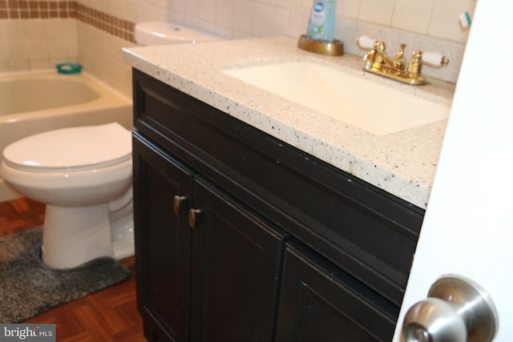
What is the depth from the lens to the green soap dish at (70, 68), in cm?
288.8
